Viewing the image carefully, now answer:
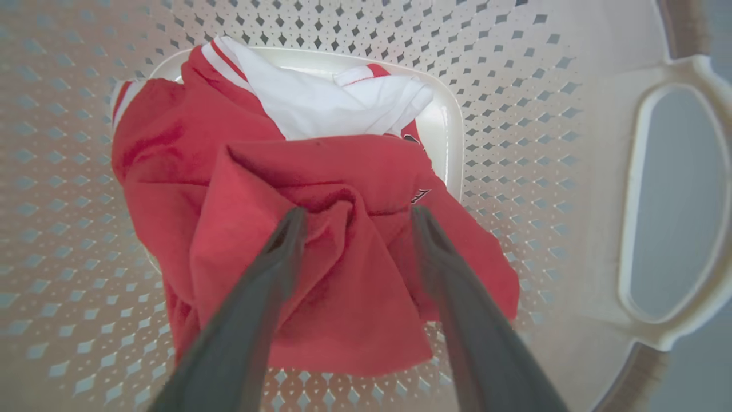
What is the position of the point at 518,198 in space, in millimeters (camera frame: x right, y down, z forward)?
(102, 0, 184)

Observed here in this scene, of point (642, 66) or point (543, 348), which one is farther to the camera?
point (543, 348)

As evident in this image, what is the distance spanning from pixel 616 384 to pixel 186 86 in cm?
28.5

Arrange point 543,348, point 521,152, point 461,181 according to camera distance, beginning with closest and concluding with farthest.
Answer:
1. point 543,348
2. point 521,152
3. point 461,181

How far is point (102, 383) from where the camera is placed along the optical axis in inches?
4.83

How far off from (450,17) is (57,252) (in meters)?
0.250

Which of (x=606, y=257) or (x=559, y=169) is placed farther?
(x=559, y=169)

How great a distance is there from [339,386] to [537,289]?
121 millimetres

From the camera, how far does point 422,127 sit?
0.796 feet

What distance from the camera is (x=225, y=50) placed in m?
0.193

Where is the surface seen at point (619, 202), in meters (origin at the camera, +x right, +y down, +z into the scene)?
(0.120, 0.002, 0.127)

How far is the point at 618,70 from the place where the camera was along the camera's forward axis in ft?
0.405

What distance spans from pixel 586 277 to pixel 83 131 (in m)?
0.282

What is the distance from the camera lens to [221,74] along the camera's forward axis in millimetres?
196

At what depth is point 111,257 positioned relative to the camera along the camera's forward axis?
0.557 ft

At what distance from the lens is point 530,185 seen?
17.6 centimetres

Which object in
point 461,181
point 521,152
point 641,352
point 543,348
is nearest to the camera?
point 641,352

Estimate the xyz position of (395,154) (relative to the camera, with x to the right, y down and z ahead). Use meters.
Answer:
(0.017, -0.024, 0.155)

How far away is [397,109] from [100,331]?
0.753 feet

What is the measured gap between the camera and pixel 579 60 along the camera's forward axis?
0.452ft

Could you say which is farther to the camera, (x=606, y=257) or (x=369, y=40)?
(x=369, y=40)

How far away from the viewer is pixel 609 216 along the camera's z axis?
130mm

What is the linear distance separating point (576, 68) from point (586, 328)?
0.425ft
